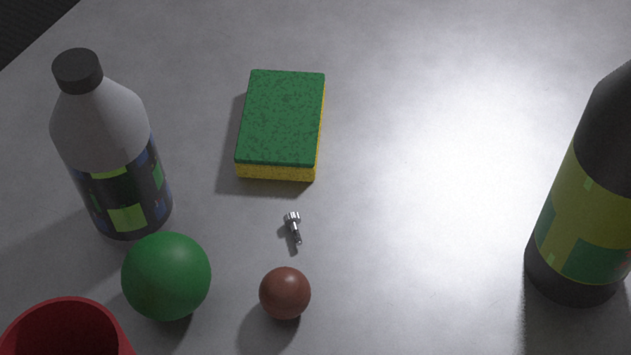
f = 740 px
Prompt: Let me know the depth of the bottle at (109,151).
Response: about 50.2 centimetres

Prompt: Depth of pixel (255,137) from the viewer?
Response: about 63.5 centimetres

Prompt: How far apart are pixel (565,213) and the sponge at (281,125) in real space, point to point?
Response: about 25.6 centimetres

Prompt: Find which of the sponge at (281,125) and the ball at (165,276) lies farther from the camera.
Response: the sponge

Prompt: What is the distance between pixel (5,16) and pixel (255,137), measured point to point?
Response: about 168.4 centimetres

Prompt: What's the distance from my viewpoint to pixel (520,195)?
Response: about 62.8 centimetres

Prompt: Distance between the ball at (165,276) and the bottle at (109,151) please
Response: about 9.5 centimetres

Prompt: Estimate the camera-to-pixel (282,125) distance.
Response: about 64.3 centimetres

